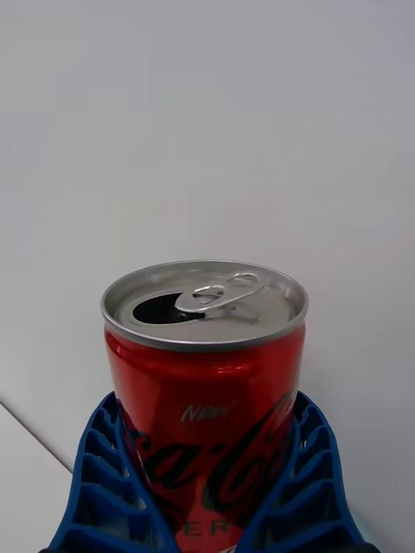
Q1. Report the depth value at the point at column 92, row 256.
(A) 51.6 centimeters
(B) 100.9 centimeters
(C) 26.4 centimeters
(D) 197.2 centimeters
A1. C

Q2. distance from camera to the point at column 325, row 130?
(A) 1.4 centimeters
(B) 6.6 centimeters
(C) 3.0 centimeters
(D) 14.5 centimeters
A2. D

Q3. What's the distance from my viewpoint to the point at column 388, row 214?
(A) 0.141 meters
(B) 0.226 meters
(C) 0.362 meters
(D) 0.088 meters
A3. A

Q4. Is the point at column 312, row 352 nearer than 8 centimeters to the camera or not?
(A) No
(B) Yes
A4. A

